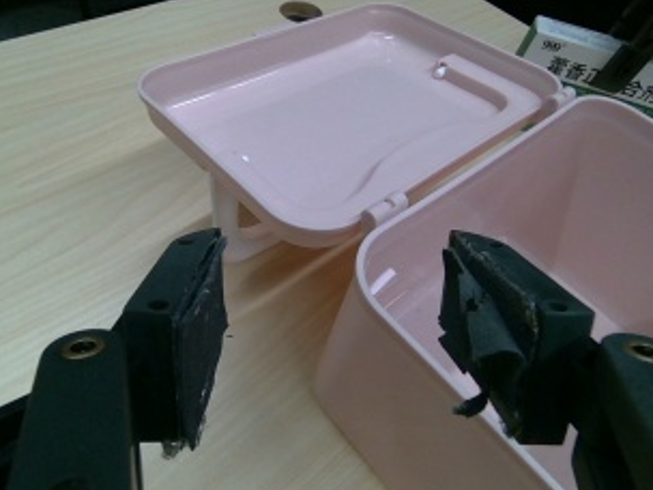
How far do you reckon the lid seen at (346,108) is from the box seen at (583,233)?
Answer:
around 18.1 cm
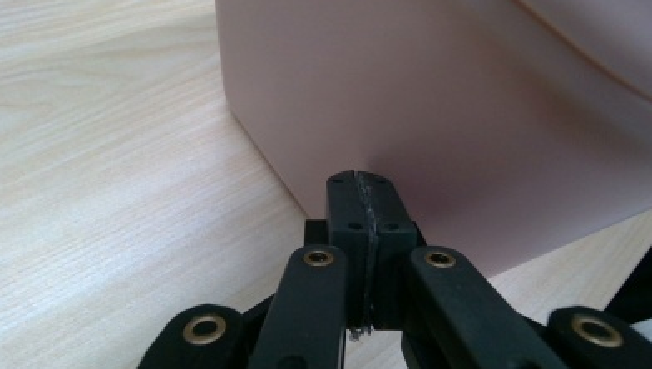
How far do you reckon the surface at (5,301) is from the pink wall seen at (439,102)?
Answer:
around 16.1 cm
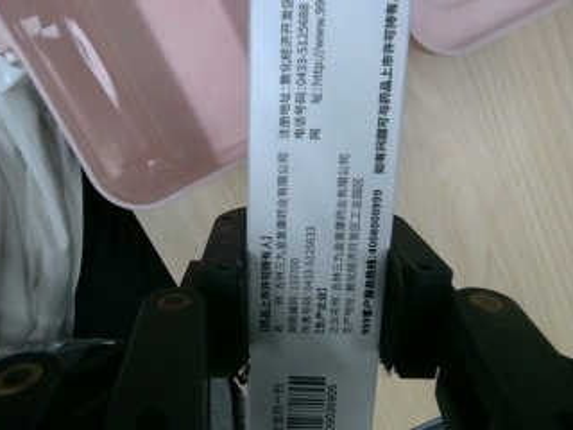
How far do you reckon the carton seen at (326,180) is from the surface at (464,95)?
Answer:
around 28.4 cm
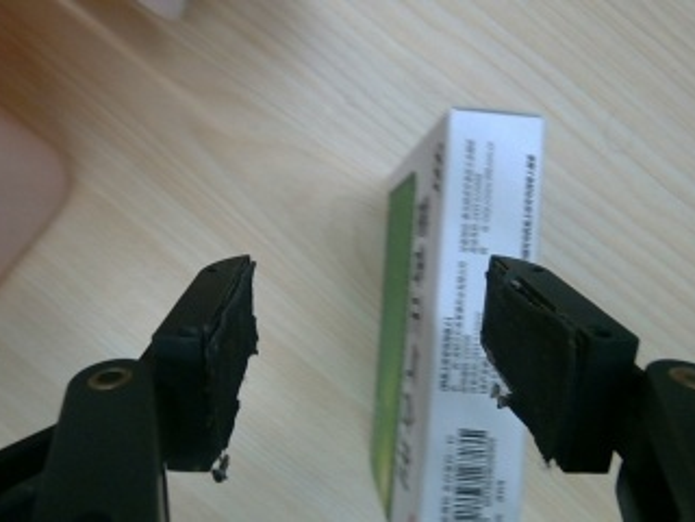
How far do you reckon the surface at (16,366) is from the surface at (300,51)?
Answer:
around 20.2 cm
